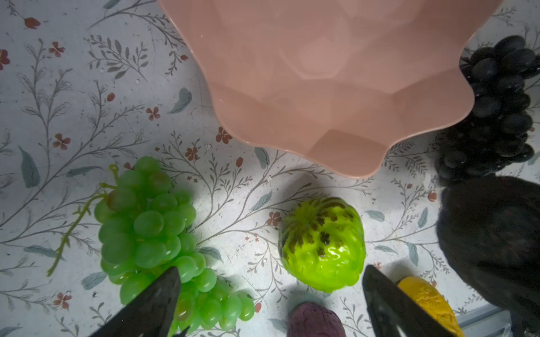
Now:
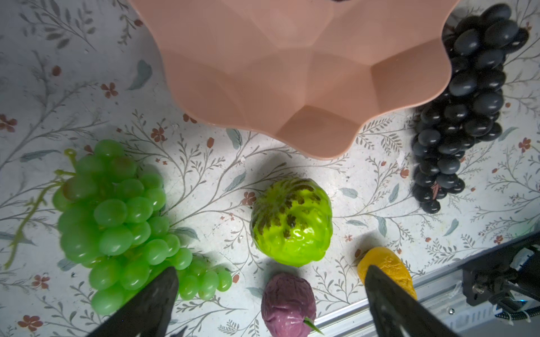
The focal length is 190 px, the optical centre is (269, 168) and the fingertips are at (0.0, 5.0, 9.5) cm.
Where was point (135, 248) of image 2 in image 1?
[164, 264]
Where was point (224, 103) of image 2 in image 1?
[262, 121]
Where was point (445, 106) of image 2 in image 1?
[470, 128]
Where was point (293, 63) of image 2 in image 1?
[318, 92]
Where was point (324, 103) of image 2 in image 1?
[349, 127]
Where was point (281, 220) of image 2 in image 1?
[314, 238]
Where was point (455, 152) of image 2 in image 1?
[485, 173]
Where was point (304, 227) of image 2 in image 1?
[339, 244]
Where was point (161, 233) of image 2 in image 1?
[189, 251]
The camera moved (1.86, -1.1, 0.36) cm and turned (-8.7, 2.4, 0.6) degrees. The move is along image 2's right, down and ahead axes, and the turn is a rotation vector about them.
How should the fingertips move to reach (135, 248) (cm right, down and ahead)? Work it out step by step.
In image 1: (164, 264)
Lens distortion: small
With the camera's turn undone = (164, 264) rotated by (8.7, -2.4, -0.6) degrees = (161, 233)
Disparity in x = 161 - 135 = 26 px
Pixels from centre = 161 - 269 = -108 px
Depth = (focal length * move right - pixels from centre * move ahead) / disparity = (190 * 1.86 - (-108) * 0.36) / 26 = (353.4 - (-38.88)) / 26 = 392.28 / 26 = 15.1 cm
Right of the camera ≈ -10.7 cm
Down from the camera ≈ 6.0 cm
From the fingertips = (right, down, depth) - fingertips = (-10.7, 6.0, 15.1) - (0.0, 5.0, 9.5) = (-10.7, 1.0, 5.6) cm
Would closing now pinch that exact spot? no
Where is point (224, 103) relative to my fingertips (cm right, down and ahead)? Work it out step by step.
In image 1: (262, 121)
Lens distortion: small
With the camera's turn undone = (262, 121) rotated by (8.7, -2.4, -0.6) degrees = (253, 89)
Disparity in x = 253 - 224 = 29 px
Pixels from centre = 253 - 269 = -16 px
Depth = (focal length * move right - pixels from centre * move ahead) / disparity = (190 * 1.86 - (-16) * 0.36) / 29 = (353.4 - (-5.76)) / 29 = 359.16 / 29 = 12.4 cm
Right of the camera ≈ -2.9 cm
Down from the camera ≈ -4.0 cm
From the fingertips = (right, down, depth) - fingertips = (-2.9, -4.0, 12.4) - (0.0, 5.0, 9.5) = (-2.9, -9.0, 2.9) cm
Would closing now pinch that exact spot? no
